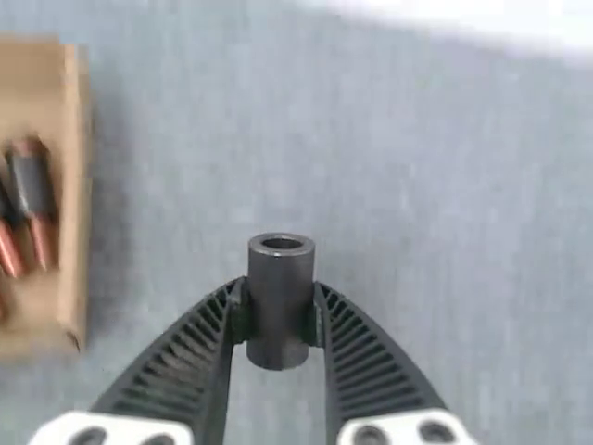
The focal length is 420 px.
pixel [100, 247] to pixel [34, 140] dist (cm) = 6.3
pixel [153, 378] z-depth (cm) = 8.6
camera range gap pixel [521, 211] over pixel [301, 277] (cm) = 19.2
camera proximity pixel [34, 140] vs pixel [521, 242] = pixel [34, 140]
estimated 3D distance, pixel [182, 208] to pixel [153, 378] (cm) = 16.5
